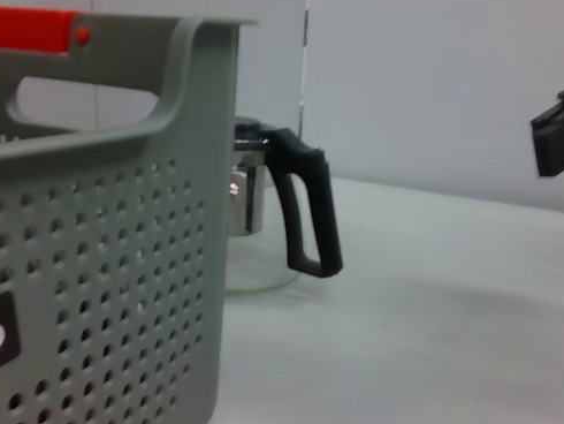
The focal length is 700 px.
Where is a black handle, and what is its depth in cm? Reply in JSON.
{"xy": [288, 156], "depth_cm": 48.3}
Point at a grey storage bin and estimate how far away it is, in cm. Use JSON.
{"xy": [63, 251], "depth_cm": 22.1}
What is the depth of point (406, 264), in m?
0.595
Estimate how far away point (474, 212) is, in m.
0.766
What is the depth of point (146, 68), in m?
0.350
